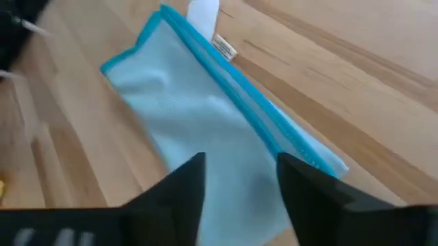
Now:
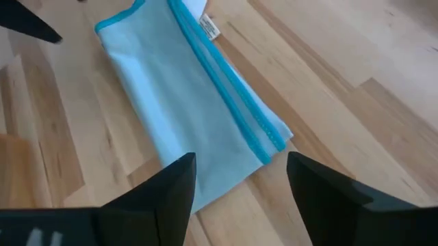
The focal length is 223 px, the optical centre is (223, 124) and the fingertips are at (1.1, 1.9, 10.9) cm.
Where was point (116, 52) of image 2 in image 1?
[128, 93]
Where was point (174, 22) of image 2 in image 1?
[185, 49]
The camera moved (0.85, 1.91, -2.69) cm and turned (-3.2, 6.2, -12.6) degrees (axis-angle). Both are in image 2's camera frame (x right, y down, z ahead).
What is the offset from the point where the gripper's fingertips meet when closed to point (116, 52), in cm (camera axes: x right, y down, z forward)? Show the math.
In image 1: (128, 93)
Lens distortion: small, but the shift is too small to rely on once the turn is undone
Depth ≈ 22.0 cm
Right of the camera ≈ -10.7 cm
Down from the camera ≈ -7.2 cm
Offset = (right, down, depth) - fingertips = (-10.7, -7.2, 22.0) - (1.1, 1.9, 10.9) = (-11.8, -9.1, 11.1) cm
Between the fingers? no
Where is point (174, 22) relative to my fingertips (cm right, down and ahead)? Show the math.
In image 1: (185, 49)
Lens distortion: small
Without the rotation = (185, 49) rotated by (3.2, -6.2, 12.6) degrees = (178, 24)
Shift in x = 178 - 174 = 4 px, too small to triangulate
Depth ≈ 21.4 cm
Right of the camera = (x - centre x) · depth / focal length = (174 - 223) · 21.4 / 223 = -4.7 cm
Down from the camera = (y - centre y) · depth / focal length = (22 - 124) · 21.4 / 223 = -9.8 cm
Offset = (right, down, depth) - fingertips = (-4.7, -9.8, 21.4) - (1.1, 1.9, 10.9) = (-5.8, -11.7, 10.5) cm
Between the fingers? no
